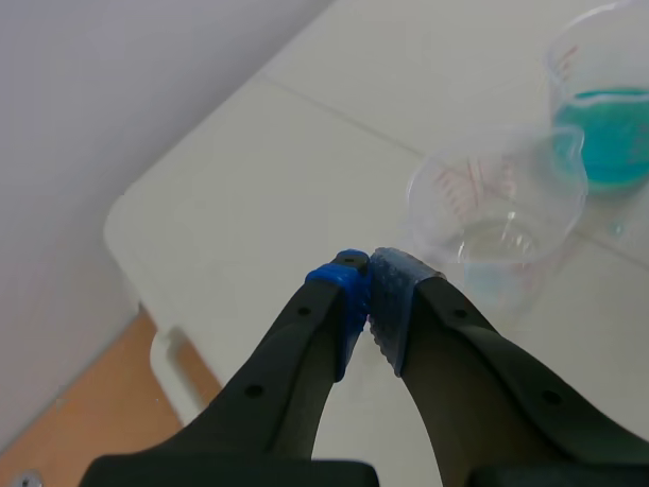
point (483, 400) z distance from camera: 70 mm
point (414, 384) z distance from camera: 101 mm
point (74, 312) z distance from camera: 638 mm
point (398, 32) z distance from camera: 490 mm
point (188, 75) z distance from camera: 577 mm
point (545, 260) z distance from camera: 288 mm
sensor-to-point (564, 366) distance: 251 mm
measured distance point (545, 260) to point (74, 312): 647 mm
